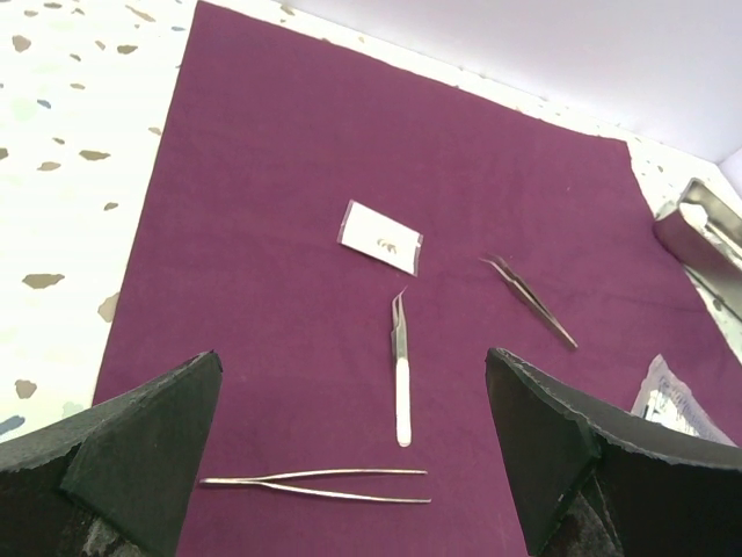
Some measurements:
Is the robot's gripper left of the thin pointed metal instrument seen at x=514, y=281 in this frame?
Answer: yes
In the photo, does the thin pointed metal instrument lie right or left of the small white packet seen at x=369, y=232?
Answer: right
Moving the gripper 0.1 m ahead, are its fingertips carried past the thin pointed metal instrument?
Answer: no
